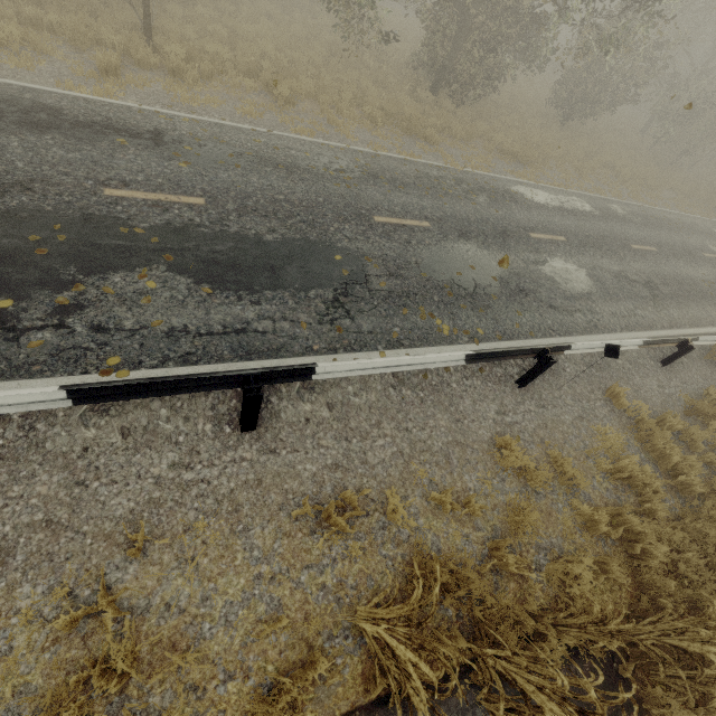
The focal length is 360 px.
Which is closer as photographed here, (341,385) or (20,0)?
(341,385)

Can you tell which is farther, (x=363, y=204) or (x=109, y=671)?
(x=363, y=204)

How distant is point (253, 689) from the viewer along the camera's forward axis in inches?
129

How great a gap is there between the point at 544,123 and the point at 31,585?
25.8 m

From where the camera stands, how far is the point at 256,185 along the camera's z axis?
7.46 meters

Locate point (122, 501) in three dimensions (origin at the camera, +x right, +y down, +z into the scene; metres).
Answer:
(-2.48, 1.51, 3.77)

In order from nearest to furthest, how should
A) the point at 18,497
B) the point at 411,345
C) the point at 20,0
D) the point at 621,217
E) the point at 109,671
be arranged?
the point at 109,671 < the point at 18,497 < the point at 411,345 < the point at 20,0 < the point at 621,217

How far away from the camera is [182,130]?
793 centimetres

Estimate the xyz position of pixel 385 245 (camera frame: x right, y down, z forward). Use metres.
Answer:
(0.59, -2.40, 7.64)

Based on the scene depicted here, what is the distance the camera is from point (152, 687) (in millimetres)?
3074

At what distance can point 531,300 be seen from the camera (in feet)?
27.3

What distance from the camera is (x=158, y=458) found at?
4.11 metres

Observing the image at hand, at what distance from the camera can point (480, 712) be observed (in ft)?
12.8

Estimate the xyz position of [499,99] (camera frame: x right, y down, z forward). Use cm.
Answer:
(771, -1411, 1950)

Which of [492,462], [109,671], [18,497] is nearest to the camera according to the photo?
[109,671]

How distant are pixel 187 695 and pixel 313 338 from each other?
4186 mm

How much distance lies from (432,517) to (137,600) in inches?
132

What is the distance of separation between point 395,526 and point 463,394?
2638 mm

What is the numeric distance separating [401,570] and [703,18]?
34.6m

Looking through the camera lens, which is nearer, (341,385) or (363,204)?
(341,385)

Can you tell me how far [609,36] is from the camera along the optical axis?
11859 mm

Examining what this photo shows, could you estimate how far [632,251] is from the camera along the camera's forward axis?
12.2 m

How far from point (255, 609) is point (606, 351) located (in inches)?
255
